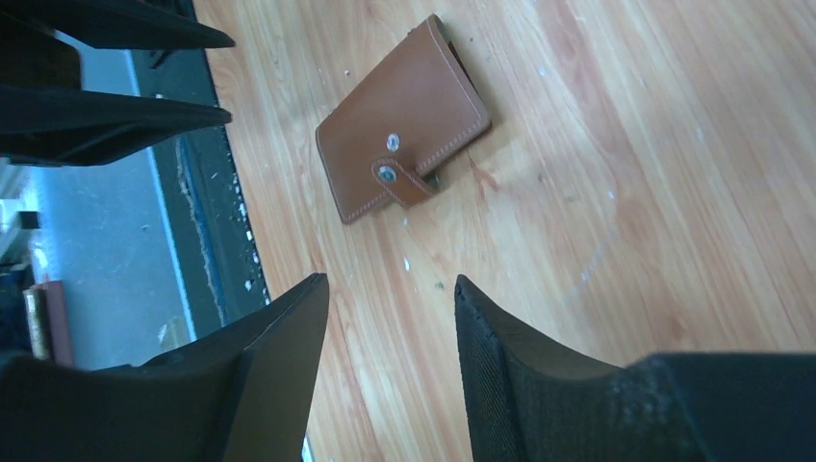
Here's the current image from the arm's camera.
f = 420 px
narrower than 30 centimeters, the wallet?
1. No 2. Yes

2.

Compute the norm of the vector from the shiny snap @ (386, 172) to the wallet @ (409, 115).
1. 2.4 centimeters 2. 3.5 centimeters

2.

